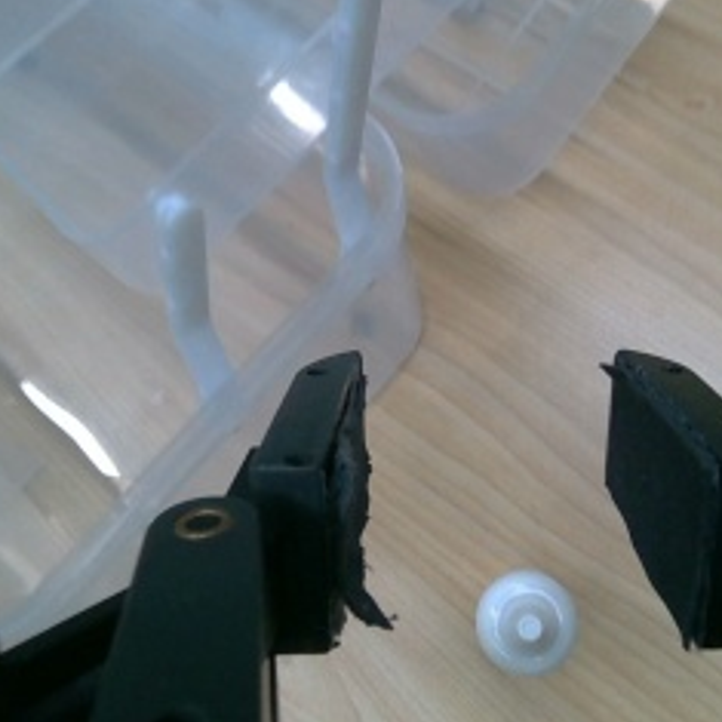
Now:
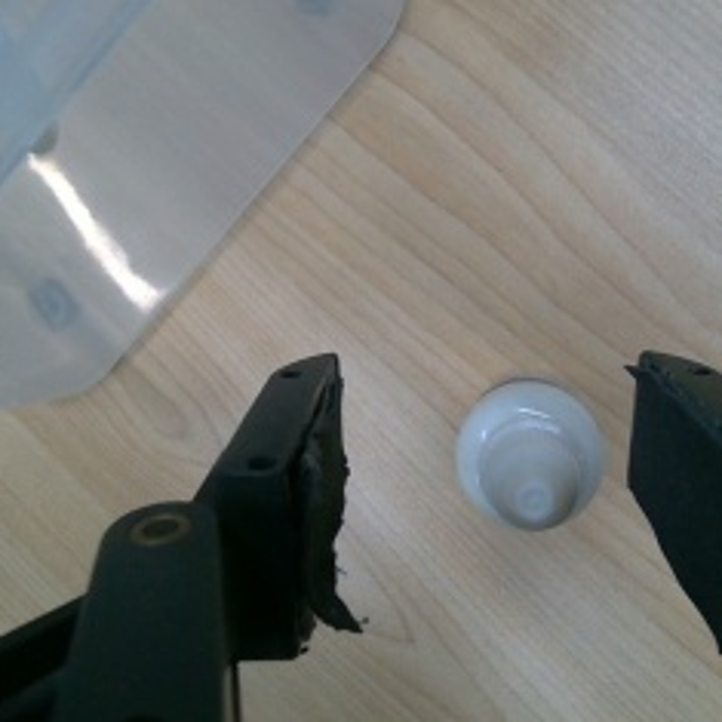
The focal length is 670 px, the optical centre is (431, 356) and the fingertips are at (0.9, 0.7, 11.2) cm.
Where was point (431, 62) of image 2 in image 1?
[440, 365]
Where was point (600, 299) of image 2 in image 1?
[568, 517]
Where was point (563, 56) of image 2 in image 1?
[526, 358]
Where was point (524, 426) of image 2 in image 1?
[520, 592]
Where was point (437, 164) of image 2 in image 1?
[447, 429]
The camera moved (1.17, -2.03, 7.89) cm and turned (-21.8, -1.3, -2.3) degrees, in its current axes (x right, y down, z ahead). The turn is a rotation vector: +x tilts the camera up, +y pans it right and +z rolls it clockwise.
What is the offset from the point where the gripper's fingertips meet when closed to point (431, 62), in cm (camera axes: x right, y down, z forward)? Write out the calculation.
Same point in image 1: (440, 365)
Lens distortion: small
Corrected for the turn = (440, 365) rotated by (21.8, 1.3, 2.3) degrees = (462, 99)
Parallax in y = 99 − 62 = 37 px
Pixels from centre = 99 − 356 = -257 px
Depth = (focal length × move down − pixels from centre × move ahead) ÷ parallax = (670 × (-2.03) − (-257) × 7.89) ÷ 37 = (-1360.1 − (-2027.73)) ÷ 37 = 667.63 ÷ 37 = 18.0 cm
Right of the camera = (x − centre x) × depth ÷ focal length = (431 − 431) × 18.0 ÷ 670 = 0.0 cm
Down from the camera = (y − centre y) × depth ÷ focal length = (62 − 356) × 18.0 ÷ 670 = -7.9 cm
Offset = (right, down, depth) − fingertips = (0.0, -7.9, 18.0) − (0.9, 0.7, 11.2) = (-0.9, -8.6, 6.8) cm
Is that point where the fingertips would close? no
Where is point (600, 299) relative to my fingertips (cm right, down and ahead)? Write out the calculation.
Same point in image 1: (568, 517)
Lens distortion: small
Corrected for the turn = (568, 517) rotated by (21.8, 1.3, 2.3) degrees = (580, 264)
Parallax in y = 264 − 299 = -35 px
Pixels from centre = 264 − 356 = -92 px
Depth = (focal length × move down − pixels from centre × move ahead) ÷ parallax = (670 × (-2.03) − (-92) × 7.89) ÷ (-35) = (-1360.1 − (-725.88)) ÷ (-35) = -634.22 ÷ (-35) = 18.1 cm
Right of the camera = (x − centre x) × depth ÷ focal length = (600 − 431) × 18.1 ÷ 670 = 4.6 cm
Down from the camera = (y − centre y) × depth ÷ focal length = (299 − 356) × 18.1 ÷ 670 = -1.5 cm
Offset = (right, down, depth) − fingertips = (4.6, -1.5, 18.1) − (0.9, 0.7, 11.2) = (3.7, -2.2, 6.9) cm
Is that point where the fingertips would close? no
